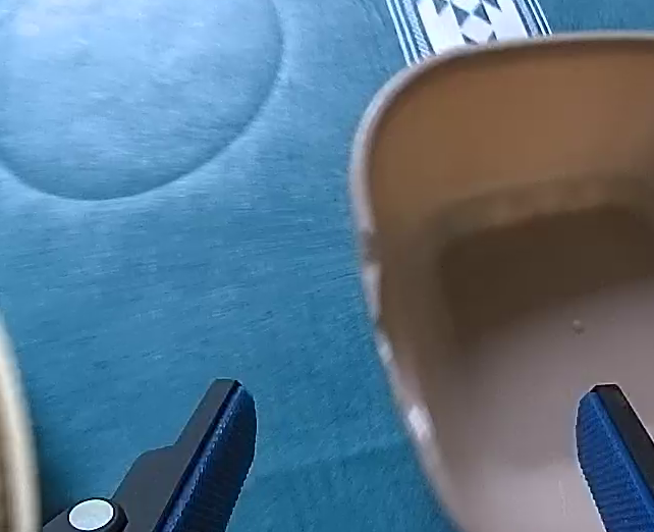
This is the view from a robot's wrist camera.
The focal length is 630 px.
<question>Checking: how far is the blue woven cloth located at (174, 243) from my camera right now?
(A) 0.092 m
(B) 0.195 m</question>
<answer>(B)</answer>
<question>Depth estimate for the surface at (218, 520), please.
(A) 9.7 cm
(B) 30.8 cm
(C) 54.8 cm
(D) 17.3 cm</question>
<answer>(A)</answer>
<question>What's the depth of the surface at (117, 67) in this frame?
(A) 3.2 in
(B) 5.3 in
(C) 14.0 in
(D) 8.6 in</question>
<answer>(D)</answer>
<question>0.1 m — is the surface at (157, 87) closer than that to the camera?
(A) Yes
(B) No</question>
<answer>(B)</answer>
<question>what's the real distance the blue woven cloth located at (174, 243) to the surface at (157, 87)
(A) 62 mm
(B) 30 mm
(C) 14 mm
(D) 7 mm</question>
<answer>(A)</answer>
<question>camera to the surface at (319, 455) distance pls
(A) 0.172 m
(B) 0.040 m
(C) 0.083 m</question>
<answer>(A)</answer>
